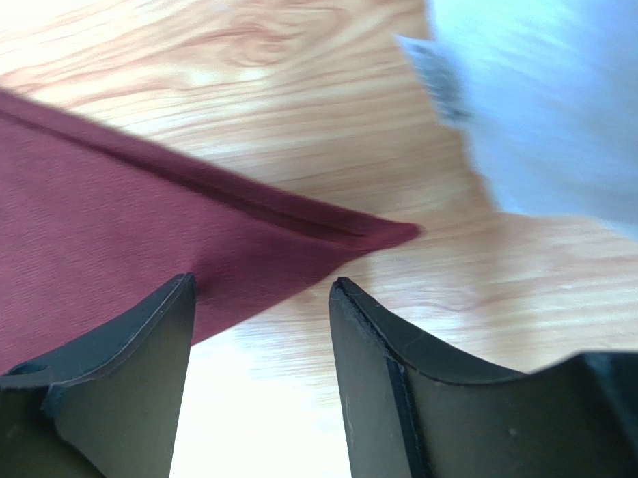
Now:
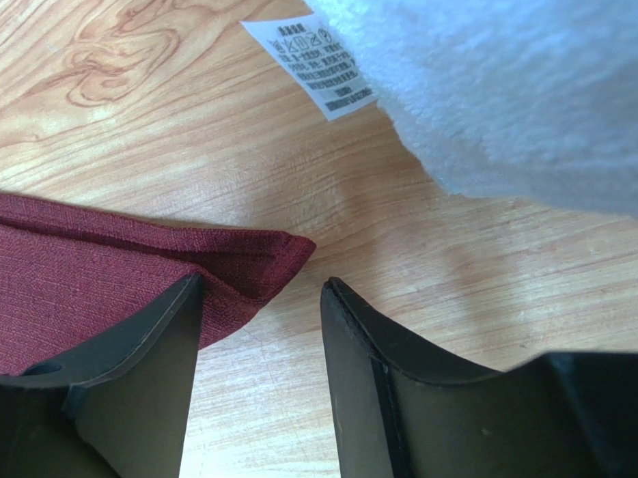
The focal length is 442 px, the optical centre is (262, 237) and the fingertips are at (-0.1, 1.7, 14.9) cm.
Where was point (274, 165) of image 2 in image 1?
[408, 148]
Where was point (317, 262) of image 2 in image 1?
[430, 242]
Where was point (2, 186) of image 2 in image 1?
[133, 127]
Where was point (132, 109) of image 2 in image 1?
[284, 75]
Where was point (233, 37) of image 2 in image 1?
[394, 26]
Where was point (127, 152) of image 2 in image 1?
[270, 114]
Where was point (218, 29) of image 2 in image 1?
[382, 16]
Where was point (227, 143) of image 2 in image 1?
[368, 121]
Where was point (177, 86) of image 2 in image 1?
[331, 61]
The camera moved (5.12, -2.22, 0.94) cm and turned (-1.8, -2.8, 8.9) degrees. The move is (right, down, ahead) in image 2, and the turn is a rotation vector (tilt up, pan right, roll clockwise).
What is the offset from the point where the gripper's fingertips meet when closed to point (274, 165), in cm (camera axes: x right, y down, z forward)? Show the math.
Match in image 1: (408, 148)
Lens distortion: small
Corrected for the turn = (408, 148) rotated by (1.8, 2.8, -8.9) degrees = (416, 108)
Parallax in x = 416 − 274 = 142 px
Pixels from centre = 416 − 262 = 154 px
Depth = (focal length × move right − pixels from centre × move ahead) / parallax = (442 × 5.12 − 154 × 0.94) / 142 = (2263.04 − 144.76) / 142 = 2118.28 / 142 = 14.9 cm
Right of the camera = (x − centre x) × depth / focal length = (274 − 262) × 14.9 / 442 = 0.4 cm
Down from the camera = (y − centre y) × depth / focal length = (165 − 237) × 14.9 / 442 = -2.4 cm
Offset = (right, down, depth) − fingertips = (0.4, -2.4, 14.9) − (-0.1, 1.7, 14.9) = (0.5, -4.1, 0.0) cm
Would closing now pinch that exact spot? no
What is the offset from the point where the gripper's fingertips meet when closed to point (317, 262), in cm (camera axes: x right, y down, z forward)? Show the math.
Match in image 1: (430, 242)
Lens distortion: small
Corrected for the turn = (430, 242) rotated by (1.8, 2.8, -8.9) degrees = (453, 200)
Parallax in x = 453 − 317 = 136 px
Pixels from centre = 453 − 262 = 191 px
Depth = (focal length × move right − pixels from centre × move ahead) / parallax = (442 × 5.12 − 191 × 0.94) / 136 = (2263.04 − 179.54) / 136 = 2083.5 / 136 = 15.3 cm
Right of the camera = (x − centre x) × depth / focal length = (317 − 262) × 15.3 / 442 = 1.9 cm
Down from the camera = (y − centre y) × depth / focal length = (262 − 237) × 15.3 / 442 = 0.9 cm
Offset = (right, down, depth) − fingertips = (1.9, 0.9, 15.3) − (-0.1, 1.7, 14.9) = (2.0, -0.8, 0.4) cm
Would closing now pinch that exact spot? maybe
